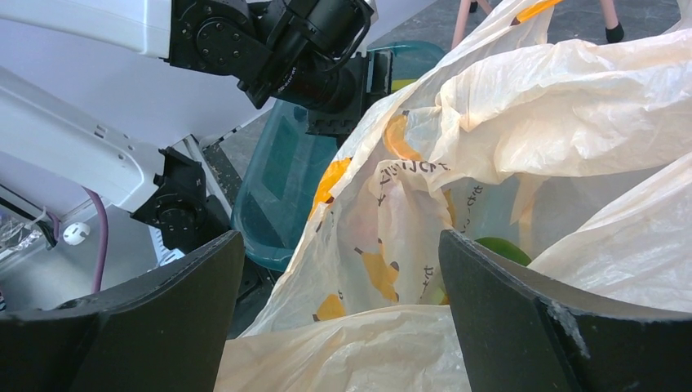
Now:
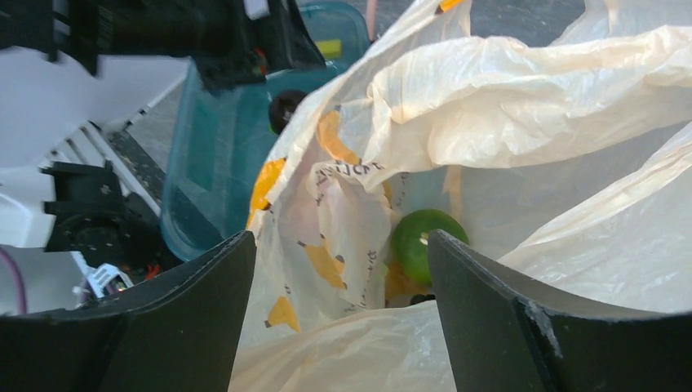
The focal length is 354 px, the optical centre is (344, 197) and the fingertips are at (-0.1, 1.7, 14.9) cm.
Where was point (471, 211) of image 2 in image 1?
[542, 246]
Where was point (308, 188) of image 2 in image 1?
[371, 188]
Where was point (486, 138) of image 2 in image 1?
[555, 143]
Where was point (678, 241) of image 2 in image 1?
out of view
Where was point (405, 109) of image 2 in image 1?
[472, 116]
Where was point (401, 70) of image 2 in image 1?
[469, 79]
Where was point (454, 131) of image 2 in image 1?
[521, 138]
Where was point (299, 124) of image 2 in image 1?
[368, 126]
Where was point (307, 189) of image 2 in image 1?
[369, 190]
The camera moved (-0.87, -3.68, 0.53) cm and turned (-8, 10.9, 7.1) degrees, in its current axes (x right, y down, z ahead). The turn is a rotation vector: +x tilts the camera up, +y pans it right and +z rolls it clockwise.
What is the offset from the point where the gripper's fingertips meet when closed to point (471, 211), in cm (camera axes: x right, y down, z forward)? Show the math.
Same point in image 1: (542, 246)
Lens distortion: small
With the camera's turn undone = (542, 246) rotated by (8, -10.9, -7.1) degrees = (462, 176)
Disparity in y = 176 - 211 = -35 px
Pixels from centre = 176 - 197 = -21 px
Depth = (focal length * move down - pixels from centre * move ahead) / disparity = (354 * (-3.68) - (-21) * 0.53) / (-35) = (-1302.72 - (-11.13)) / (-35) = -1291.59 / (-35) = 36.9 cm
Right of the camera = (x - centre x) * depth / focal length = (471 - 344) * 36.9 / 354 = 13.2 cm
Down from the camera = (y - centre y) * depth / focal length = (211 - 197) * 36.9 / 354 = 1.5 cm
From the fingertips = (right, down, depth) - fingertips = (13.2, 1.5, 36.9) - (-0.1, 1.7, 14.9) = (13.3, -0.2, 22.0) cm
Between the fingers? no
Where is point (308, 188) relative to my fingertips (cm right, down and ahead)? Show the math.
Same point in image 1: (371, 188)
Lens distortion: small
With the camera's turn undone = (371, 188) rotated by (8, -10.9, -7.1) degrees = (299, 139)
Disparity in y = 139 - 188 = -49 px
Pixels from centre = 139 - 197 = -58 px
Depth = (focal length * move down - pixels from centre * move ahead) / disparity = (354 * (-3.68) - (-58) * 0.53) / (-49) = (-1302.72 - (-30.74)) / (-49) = -1271.98 / (-49) = 26.0 cm
Right of the camera = (x - centre x) * depth / focal length = (308 - 344) * 26.0 / 354 = -2.6 cm
Down from the camera = (y - centre y) * depth / focal length = (188 - 197) * 26.0 / 354 = -0.7 cm
From the fingertips = (right, down, depth) - fingertips = (-2.6, -0.7, 26.0) - (-0.1, 1.7, 14.9) = (-2.5, -2.4, 11.1) cm
Between the fingers? no
